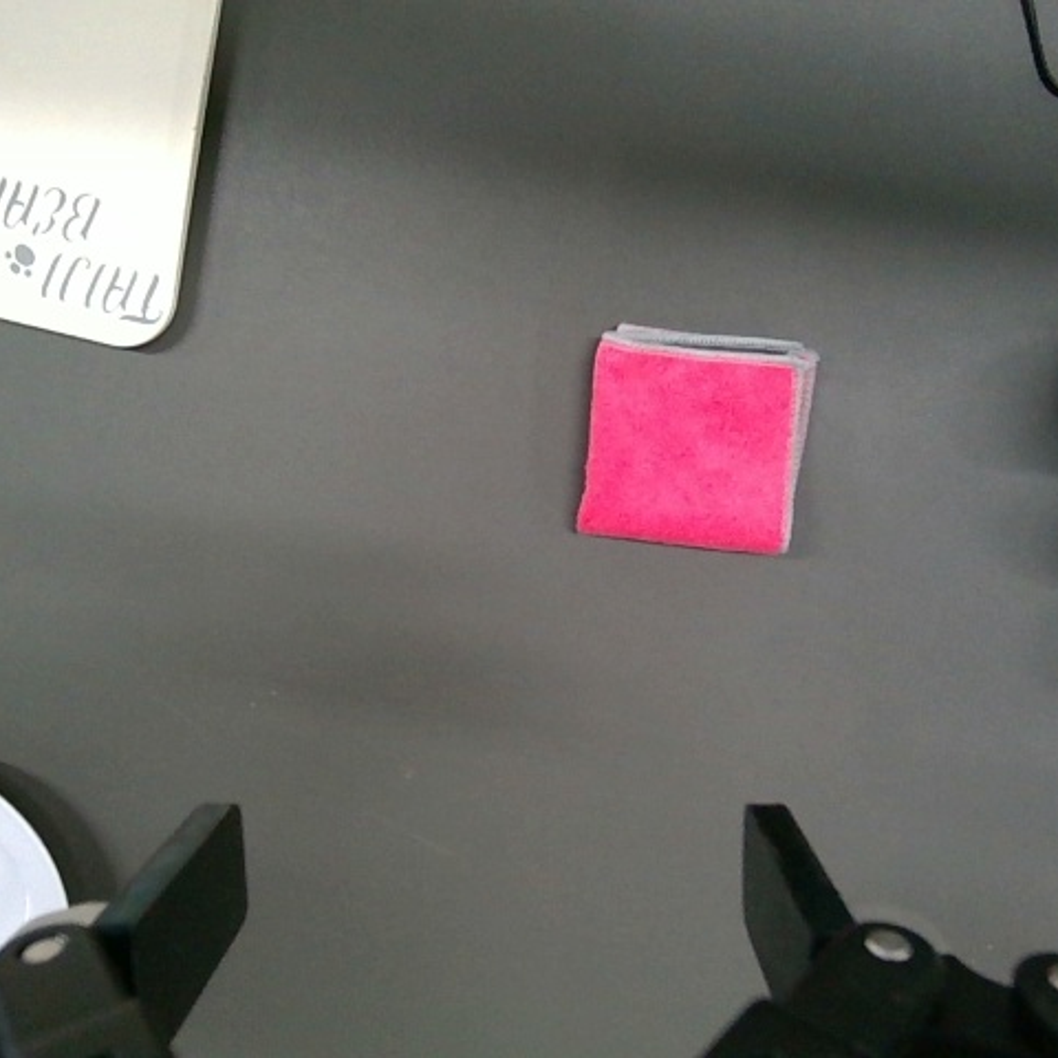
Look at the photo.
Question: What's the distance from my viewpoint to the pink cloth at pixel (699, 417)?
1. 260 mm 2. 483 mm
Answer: 2

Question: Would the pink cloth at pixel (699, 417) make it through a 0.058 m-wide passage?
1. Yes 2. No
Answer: 2

